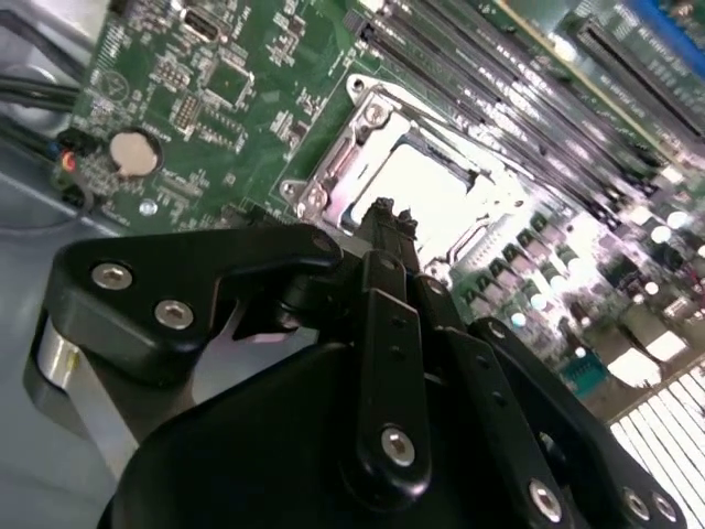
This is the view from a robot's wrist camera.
Estimate the camera's range to the spot at 642,135. Use m. -> 0.189m from the camera.
If I'm looking through this camera, how far away is the spot at 609,287? Use m. -> That's 0.234m.
Relative to the camera, is the spot at 516,72 farther off than the spot at 306,388? Reply YES or NO. -> YES
Is it the case that the spot at 155,150 lies farther from the camera than the spot at 567,248? Reply YES or NO. -> NO
What depth would a depth sensor at the camera report for the spot at 68,21? Use m. -> 0.183m from the camera.
What's the straight distance from the spot at 306,388 over to the spot at 155,150? Use m. -> Around 0.158m.
Measure how far the spot at 567,248 and the spot at 516,72 are from each other. Use m. -> It's about 0.094m.
